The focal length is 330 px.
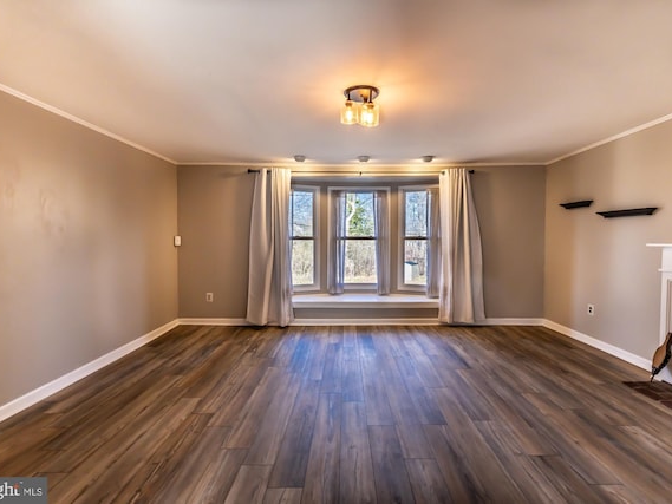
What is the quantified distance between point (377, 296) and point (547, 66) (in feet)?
12.0

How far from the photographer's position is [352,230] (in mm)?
5171

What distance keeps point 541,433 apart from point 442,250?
2850 millimetres

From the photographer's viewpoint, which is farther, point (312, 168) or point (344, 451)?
point (312, 168)

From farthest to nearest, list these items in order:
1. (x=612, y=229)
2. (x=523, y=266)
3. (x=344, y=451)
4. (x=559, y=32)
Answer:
(x=523, y=266), (x=612, y=229), (x=344, y=451), (x=559, y=32)

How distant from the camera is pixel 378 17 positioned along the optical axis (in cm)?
156

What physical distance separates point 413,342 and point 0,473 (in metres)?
3.53

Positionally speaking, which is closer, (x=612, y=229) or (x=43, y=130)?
(x=43, y=130)

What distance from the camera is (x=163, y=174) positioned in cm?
442

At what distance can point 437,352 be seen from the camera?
3.70 meters

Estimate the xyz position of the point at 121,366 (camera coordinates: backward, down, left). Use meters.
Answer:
(-3.31, 1.13, 2.12)

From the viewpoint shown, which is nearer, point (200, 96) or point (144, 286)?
point (200, 96)

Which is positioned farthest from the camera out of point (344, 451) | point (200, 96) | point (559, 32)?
point (200, 96)

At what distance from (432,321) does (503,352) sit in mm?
1239

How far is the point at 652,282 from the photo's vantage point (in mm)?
3026

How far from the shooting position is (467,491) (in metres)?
1.65

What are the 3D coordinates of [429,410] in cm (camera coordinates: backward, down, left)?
(-244, 118, -70)

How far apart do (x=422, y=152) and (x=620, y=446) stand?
3249 mm

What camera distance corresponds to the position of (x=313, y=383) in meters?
2.96

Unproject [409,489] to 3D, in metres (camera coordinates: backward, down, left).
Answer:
(-1.67, 1.21, -0.38)

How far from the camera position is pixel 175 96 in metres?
2.47

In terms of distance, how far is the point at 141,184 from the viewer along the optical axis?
394 cm

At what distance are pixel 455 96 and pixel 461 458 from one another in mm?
2407
